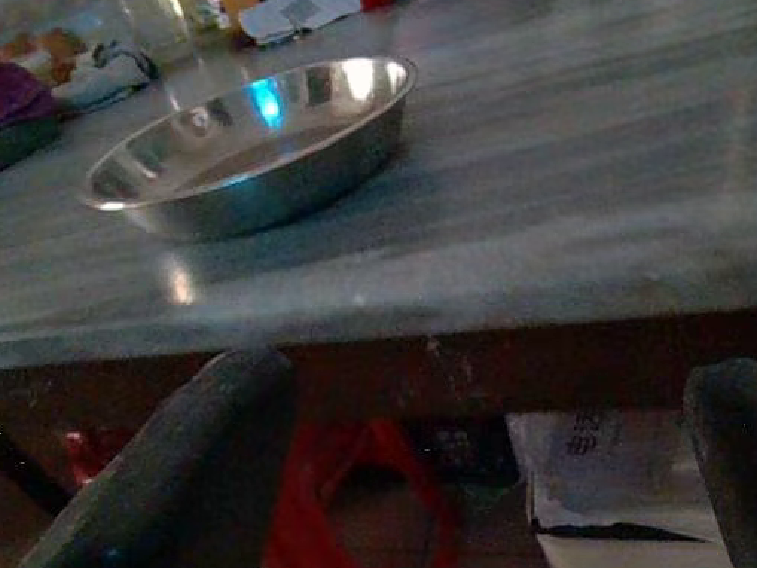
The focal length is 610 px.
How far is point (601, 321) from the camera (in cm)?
17.0
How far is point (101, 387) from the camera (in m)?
0.236
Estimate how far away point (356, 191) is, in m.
0.259
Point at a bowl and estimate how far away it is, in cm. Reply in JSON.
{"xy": [287, 128], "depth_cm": 31.1}
